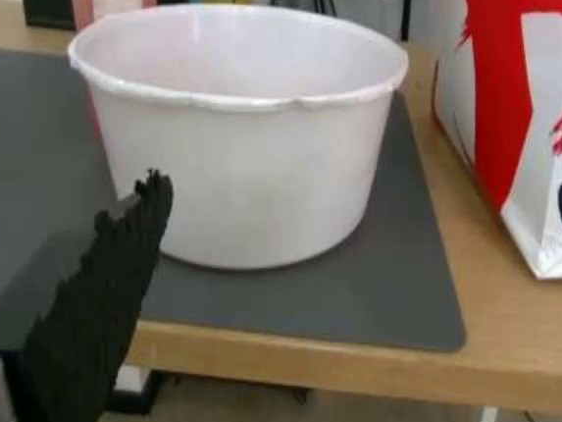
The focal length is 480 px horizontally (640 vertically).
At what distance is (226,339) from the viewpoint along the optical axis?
0.27m

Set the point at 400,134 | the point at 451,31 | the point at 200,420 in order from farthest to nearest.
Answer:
1. the point at 200,420
2. the point at 400,134
3. the point at 451,31

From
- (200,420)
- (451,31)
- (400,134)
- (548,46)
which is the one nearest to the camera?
(548,46)

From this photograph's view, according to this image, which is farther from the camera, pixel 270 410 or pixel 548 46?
pixel 270 410

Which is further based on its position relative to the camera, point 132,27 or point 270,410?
point 270,410

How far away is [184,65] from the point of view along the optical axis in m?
0.43

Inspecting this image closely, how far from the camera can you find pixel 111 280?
10.0 centimetres

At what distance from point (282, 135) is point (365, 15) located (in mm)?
2876

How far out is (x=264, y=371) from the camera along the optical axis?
271mm

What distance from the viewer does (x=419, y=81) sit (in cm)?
65.3

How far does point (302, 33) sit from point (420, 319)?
0.23 meters

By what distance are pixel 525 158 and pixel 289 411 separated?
3.550 feet

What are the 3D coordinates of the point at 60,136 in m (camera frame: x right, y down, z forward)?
(-0.210, -0.054, 0.478)

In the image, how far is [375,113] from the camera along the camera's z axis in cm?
28.8

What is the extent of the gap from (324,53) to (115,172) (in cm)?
19.4

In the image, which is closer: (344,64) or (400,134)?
(344,64)

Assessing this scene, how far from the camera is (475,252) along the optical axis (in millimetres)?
337

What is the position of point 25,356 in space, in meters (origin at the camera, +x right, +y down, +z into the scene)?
(-0.038, 0.016, 0.076)

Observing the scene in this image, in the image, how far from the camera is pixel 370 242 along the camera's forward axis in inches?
13.57

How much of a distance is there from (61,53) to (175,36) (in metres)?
0.34

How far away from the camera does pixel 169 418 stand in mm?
1263

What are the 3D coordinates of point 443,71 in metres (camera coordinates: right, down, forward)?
(0.147, -0.095, 0.413)

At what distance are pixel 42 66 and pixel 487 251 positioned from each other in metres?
0.55
